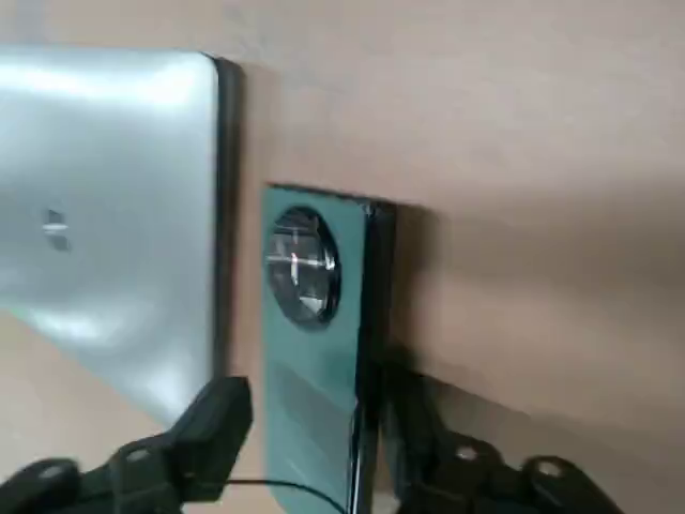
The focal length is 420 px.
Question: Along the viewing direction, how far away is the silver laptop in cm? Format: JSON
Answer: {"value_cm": 22.0}

